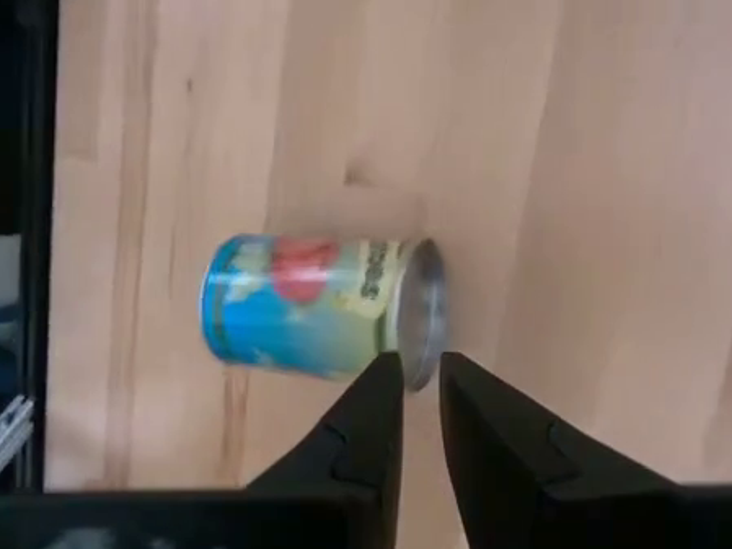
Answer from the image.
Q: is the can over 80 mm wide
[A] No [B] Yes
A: A
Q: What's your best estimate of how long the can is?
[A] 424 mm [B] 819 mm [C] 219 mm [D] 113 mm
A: D
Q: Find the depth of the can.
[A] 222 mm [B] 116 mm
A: A
